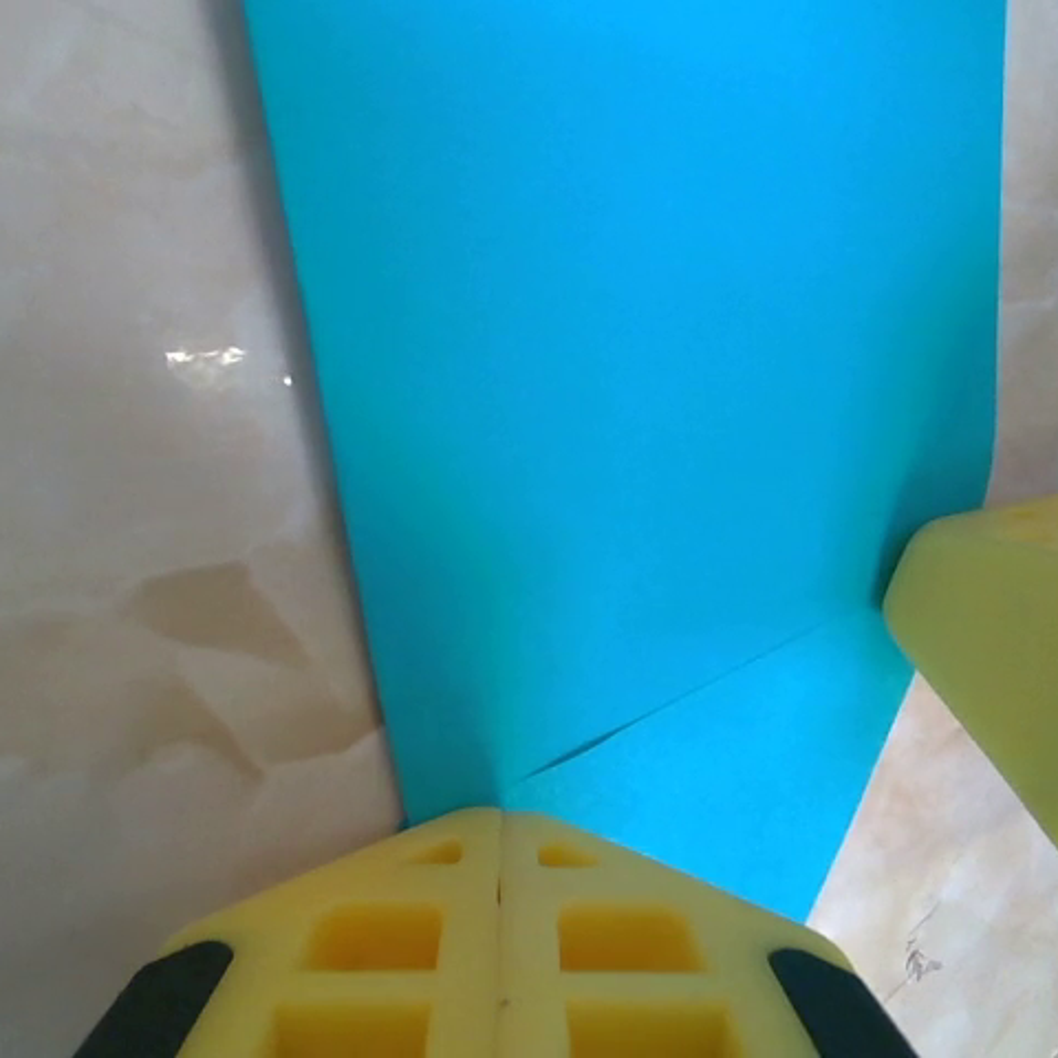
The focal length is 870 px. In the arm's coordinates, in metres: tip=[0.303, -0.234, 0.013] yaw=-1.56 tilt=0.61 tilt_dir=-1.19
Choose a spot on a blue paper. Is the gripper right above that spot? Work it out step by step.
Blue paper: at (649, 265)
Spot straight below the gripper: (489, 840)
Gap right in the picture ~ 0.019 m
Gap up in the picture ~ 0.061 m
Picture right, in the arm's axes = (cos(yaw), sin(yaw)) = (cos(-1.56), sin(-1.56)) = (0.011, -1.000)
Picture up, in the arm's axes = (-sin(yaw), cos(yaw)) = (1.000, 0.011)
Move = gap right * picture right + gap up * picture up = 0.019 * (0.011, -1.000) + 0.061 * (1.000, 0.011) = (0.061, -0.018) m
New position = tip + move = (0.303, -0.234) + (0.061, -0.018) = (0.364, -0.252) m
Length of the move = sqrt(0.061**2 + (-0.018)**2) = 0.064 m
Lined up (within 0.02 m)? 0.064 >= 0.02, so no
